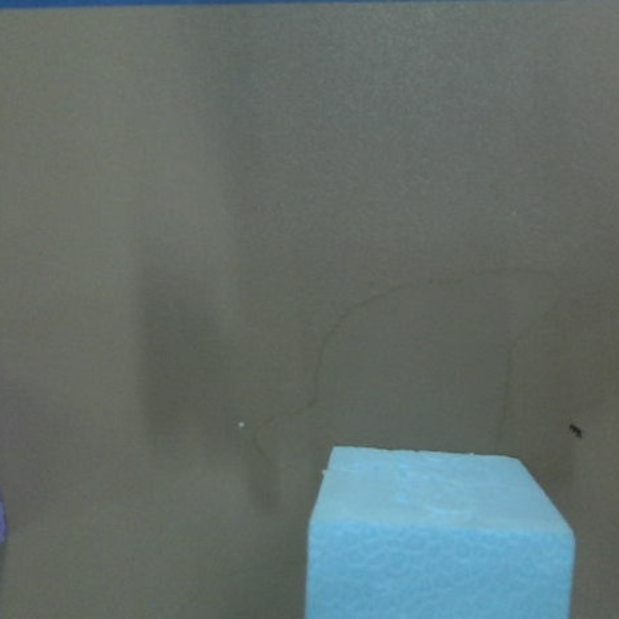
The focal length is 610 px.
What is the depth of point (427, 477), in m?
0.168
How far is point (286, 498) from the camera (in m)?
0.197
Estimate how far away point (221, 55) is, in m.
0.192
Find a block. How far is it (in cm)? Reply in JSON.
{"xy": [423, 535], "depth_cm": 12.9}
